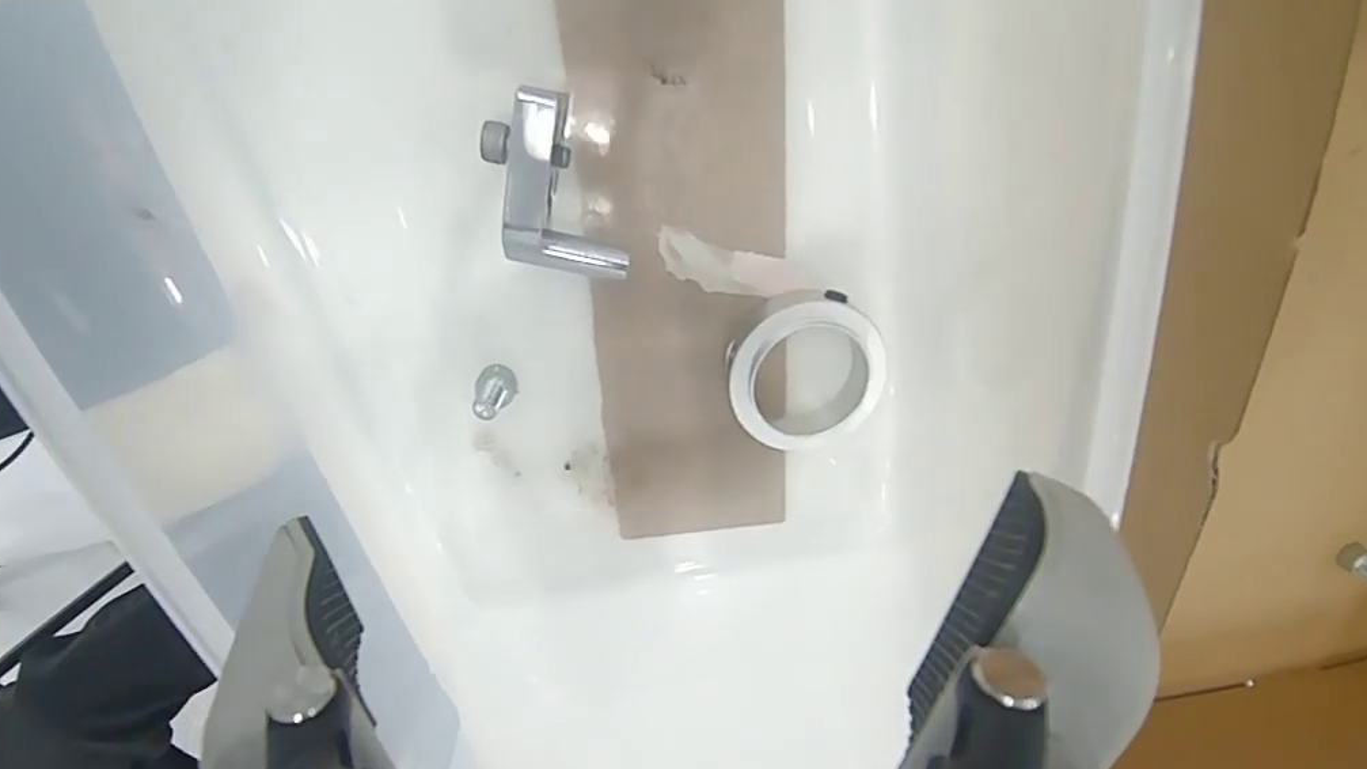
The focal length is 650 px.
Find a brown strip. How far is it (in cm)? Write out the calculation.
Pixel: (678, 63)
Edge pixels: (574, 166), (786, 159)
Size in the image = √((786 - 574)² + (166 - 159)²) = 212 px
Physical size ≈ 5.9 cm
Distance from the camera = focal length · physical size / size in the image = 650 · 5.9 / 212 = 18.1 cm
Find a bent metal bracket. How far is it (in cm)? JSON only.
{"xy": [540, 192], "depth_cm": 16.3}
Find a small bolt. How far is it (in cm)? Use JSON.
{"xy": [490, 385], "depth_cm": 20.4}
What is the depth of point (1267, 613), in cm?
28.2
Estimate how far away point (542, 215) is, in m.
0.166
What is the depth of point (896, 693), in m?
0.297
